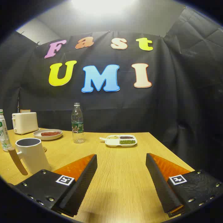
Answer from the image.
The photo places the wooden table @ x=121, y=185 at a depth of 16 centimeters.
The photo places the coaster @ x=45, y=149 at a depth of 34 centimeters.
The photo places the spot at x=135, y=126 at a depth of 84 centimeters.
